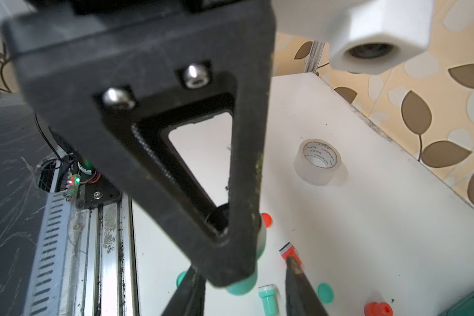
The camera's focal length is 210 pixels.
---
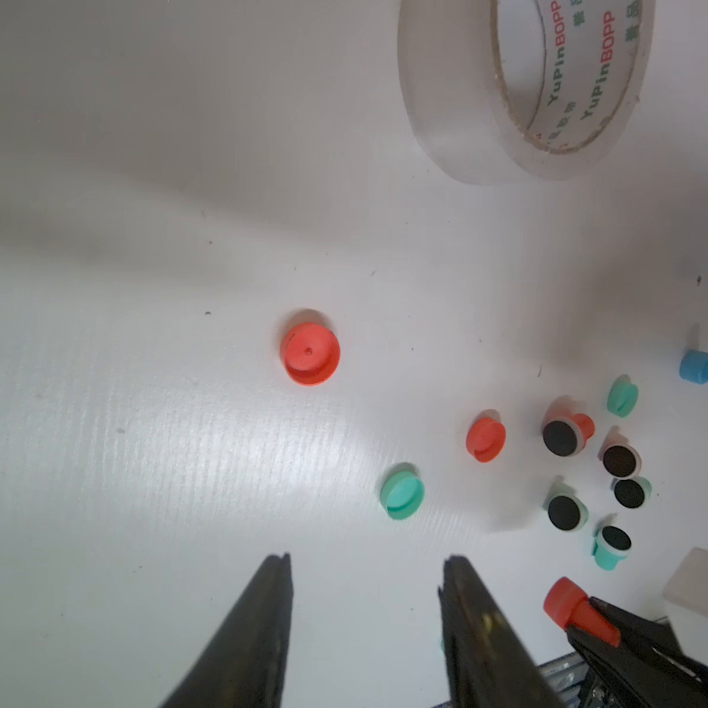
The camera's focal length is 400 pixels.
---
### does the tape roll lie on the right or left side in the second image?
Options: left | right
right

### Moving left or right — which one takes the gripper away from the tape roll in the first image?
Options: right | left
left

